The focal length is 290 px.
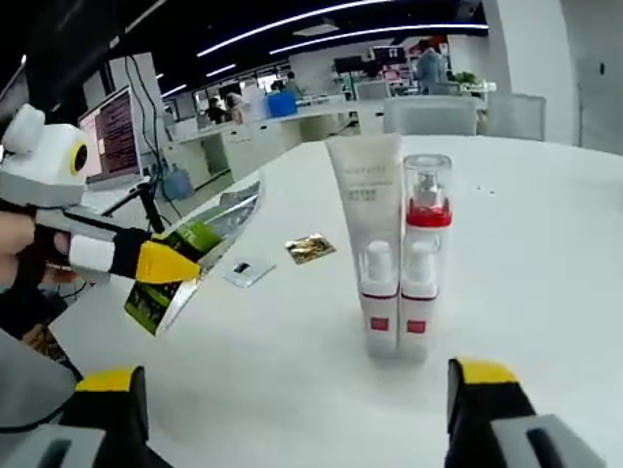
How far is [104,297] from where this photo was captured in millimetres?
418

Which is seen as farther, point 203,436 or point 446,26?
point 446,26

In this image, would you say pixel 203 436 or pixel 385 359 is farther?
pixel 385 359

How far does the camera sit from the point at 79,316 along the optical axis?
37.3cm

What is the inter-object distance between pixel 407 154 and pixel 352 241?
0.661 metres

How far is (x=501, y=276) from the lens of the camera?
298 mm

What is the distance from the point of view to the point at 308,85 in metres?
5.304

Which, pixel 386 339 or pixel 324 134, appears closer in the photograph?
pixel 386 339

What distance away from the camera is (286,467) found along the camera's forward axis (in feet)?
0.537

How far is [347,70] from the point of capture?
4364 mm

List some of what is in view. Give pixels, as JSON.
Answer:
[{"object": "white tube", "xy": [365, 240]}]

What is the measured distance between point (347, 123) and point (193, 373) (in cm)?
457.3

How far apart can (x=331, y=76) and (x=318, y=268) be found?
577.8 centimetres

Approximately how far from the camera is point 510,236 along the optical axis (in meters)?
0.361

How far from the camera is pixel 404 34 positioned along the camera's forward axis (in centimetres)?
445.2

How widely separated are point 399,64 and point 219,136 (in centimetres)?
311.1

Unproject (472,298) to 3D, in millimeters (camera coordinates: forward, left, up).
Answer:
(281, -183, -72)

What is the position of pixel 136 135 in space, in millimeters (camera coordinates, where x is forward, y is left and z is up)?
(538, 396, 229)
